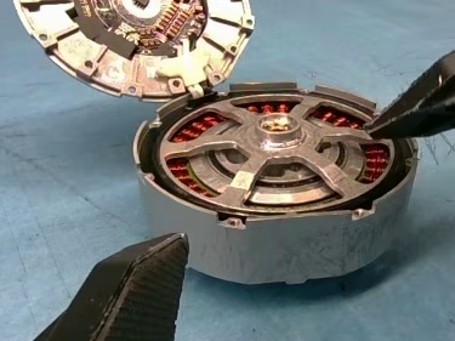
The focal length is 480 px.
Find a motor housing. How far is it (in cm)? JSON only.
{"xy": [274, 236], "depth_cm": 13.3}
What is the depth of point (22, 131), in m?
0.23
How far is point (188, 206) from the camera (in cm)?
13.2
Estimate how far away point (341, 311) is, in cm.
14.7
